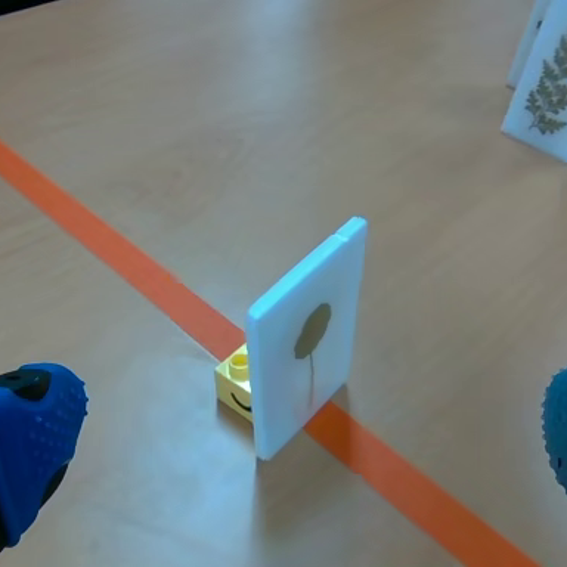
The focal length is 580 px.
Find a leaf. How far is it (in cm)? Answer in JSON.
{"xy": [315, 328], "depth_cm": 19.9}
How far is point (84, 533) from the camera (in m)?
0.203
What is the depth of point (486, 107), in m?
0.397
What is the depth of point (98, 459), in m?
0.220
